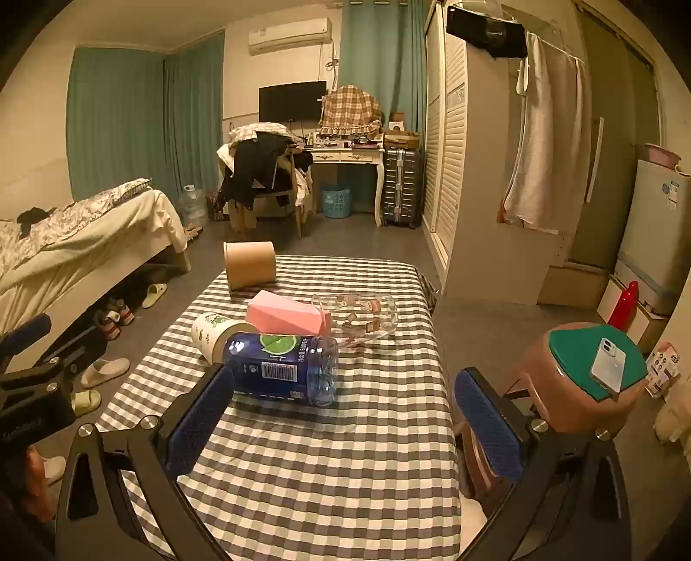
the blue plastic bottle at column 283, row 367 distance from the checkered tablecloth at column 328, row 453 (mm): 90
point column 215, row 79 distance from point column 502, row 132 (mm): 3139
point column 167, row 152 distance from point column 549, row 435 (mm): 3986
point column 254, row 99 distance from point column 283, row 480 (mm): 3172
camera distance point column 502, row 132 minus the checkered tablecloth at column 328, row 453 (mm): 659
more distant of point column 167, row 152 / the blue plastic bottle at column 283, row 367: point column 167, row 152
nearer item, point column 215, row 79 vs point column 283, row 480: point column 283, row 480
